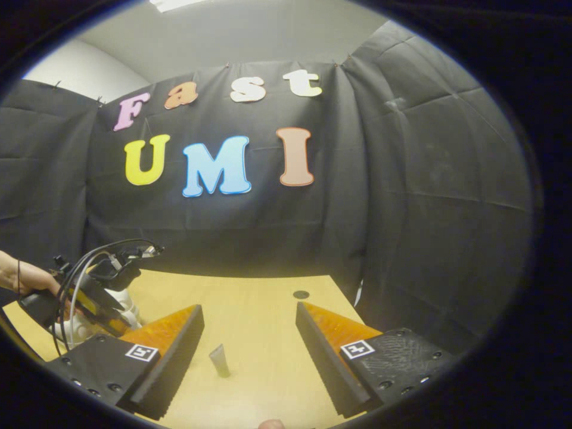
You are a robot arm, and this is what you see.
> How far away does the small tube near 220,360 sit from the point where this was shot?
Roughly 206 millimeters
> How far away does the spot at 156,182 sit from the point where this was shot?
Roughly 808 millimeters
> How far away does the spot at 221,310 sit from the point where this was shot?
Roughly 476 millimeters
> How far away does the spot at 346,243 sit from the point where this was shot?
Roughly 870 millimeters
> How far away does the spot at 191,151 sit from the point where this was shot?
Roughly 815 millimeters
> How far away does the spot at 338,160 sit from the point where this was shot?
Roughly 842 millimeters
